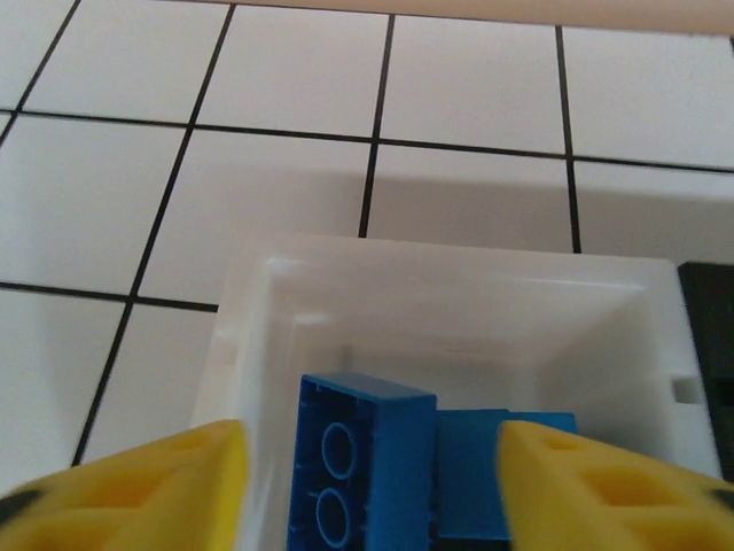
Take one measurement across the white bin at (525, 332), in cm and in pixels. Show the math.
True span: about 12.4 cm
Opposite edges: (197, 405), (687, 322)
Apparent span = sqrt((687 - 197)^2 + (405 - 322)^2) = 497 px
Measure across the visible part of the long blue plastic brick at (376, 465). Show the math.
True span: about 3.7 cm
Opposite edges: (295, 460), (431, 469)
Apparent span = sqrt((431 - 295)^2 + (469 - 460)^2) = 136 px
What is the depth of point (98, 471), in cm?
7.0
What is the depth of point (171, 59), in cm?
26.3
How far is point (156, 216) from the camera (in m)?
0.220
